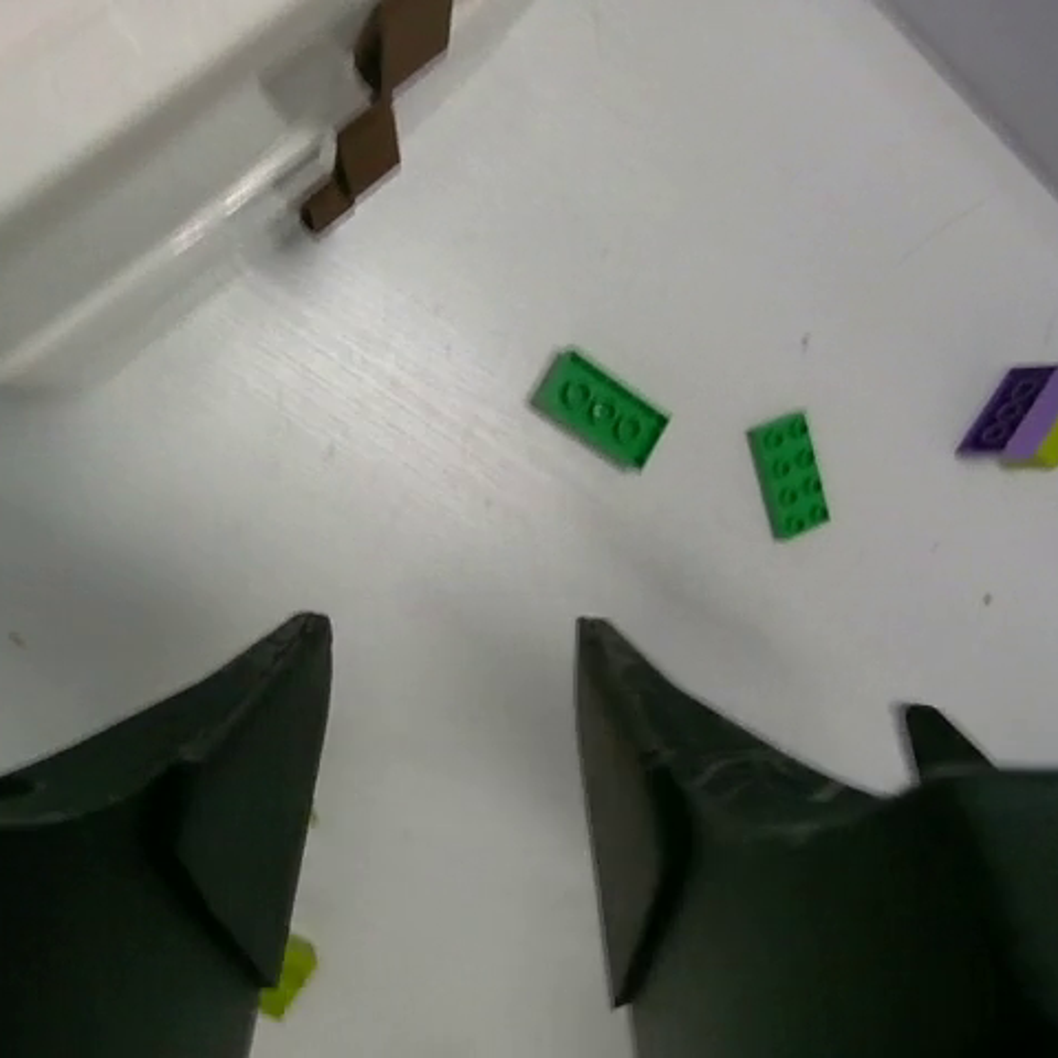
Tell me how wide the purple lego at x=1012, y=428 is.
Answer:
36 millimeters
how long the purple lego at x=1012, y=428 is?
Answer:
63 millimeters
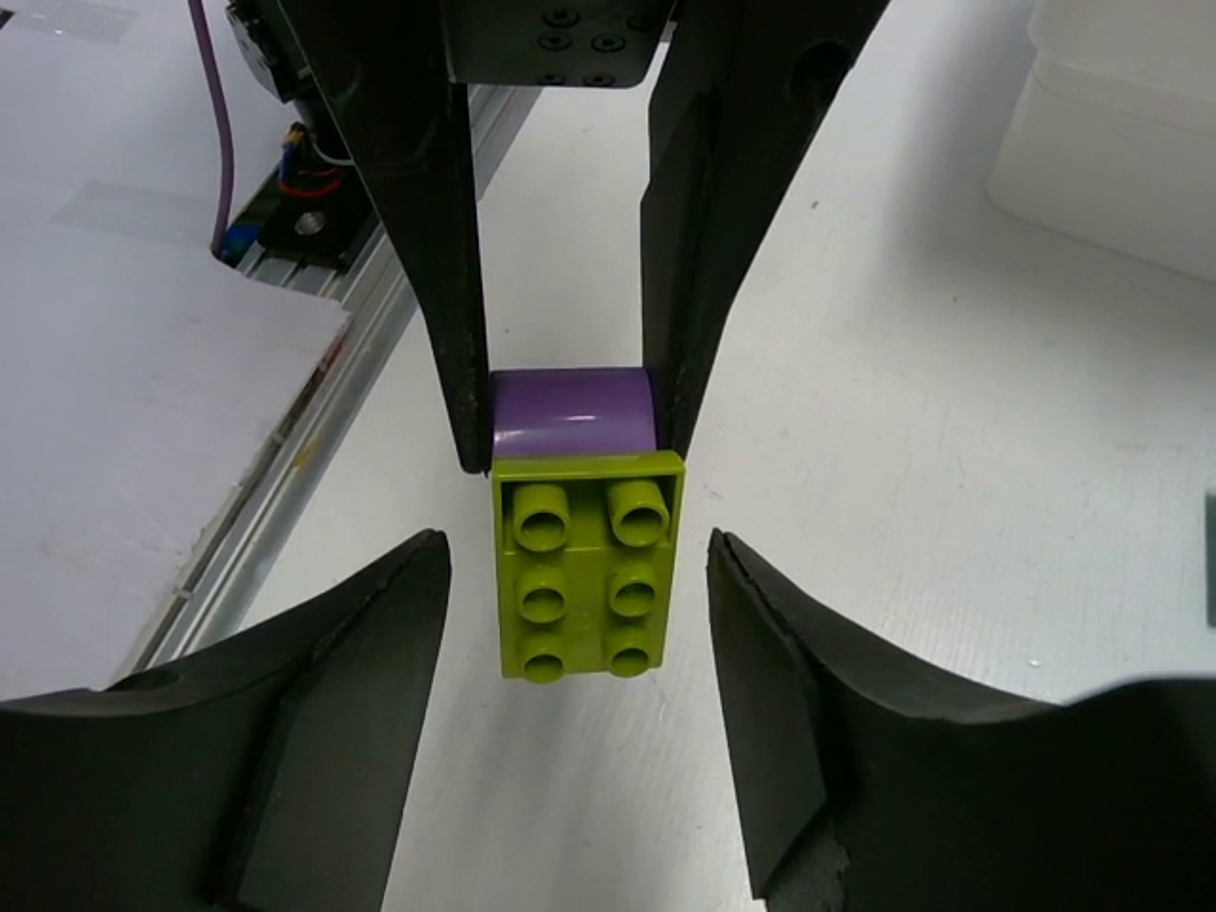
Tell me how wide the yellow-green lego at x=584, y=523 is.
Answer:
31 millimeters
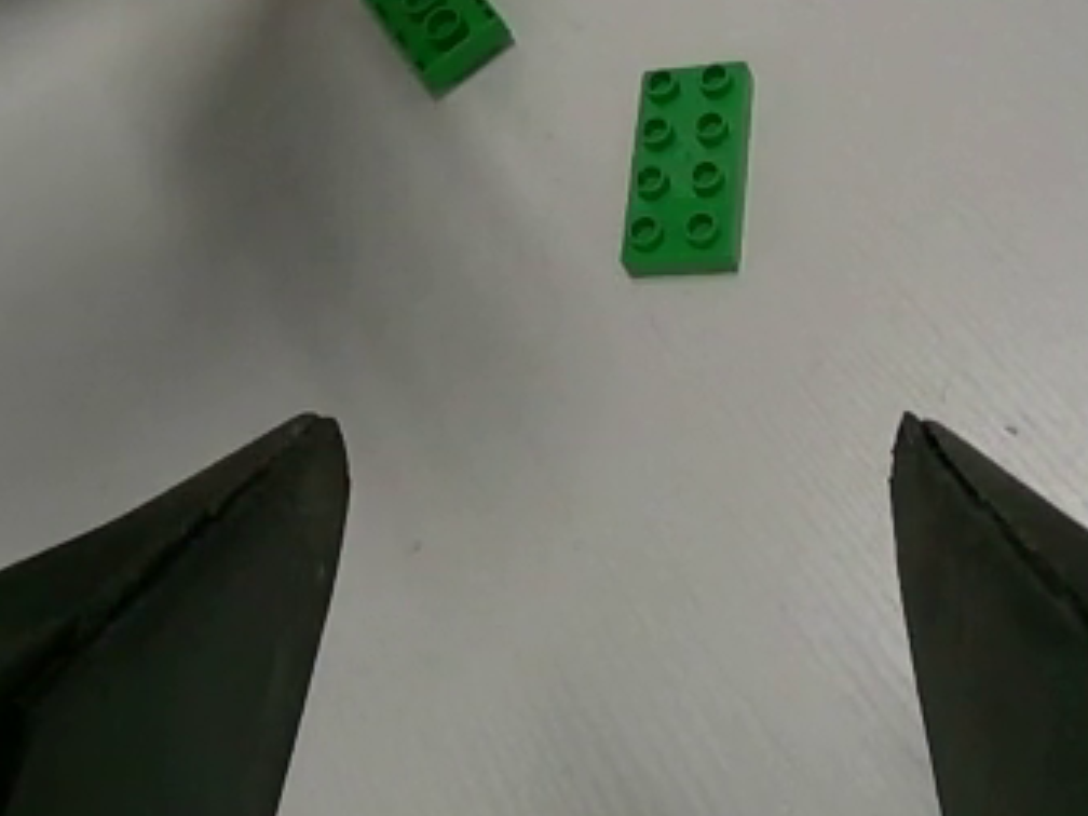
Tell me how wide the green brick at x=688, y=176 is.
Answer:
32 millimeters
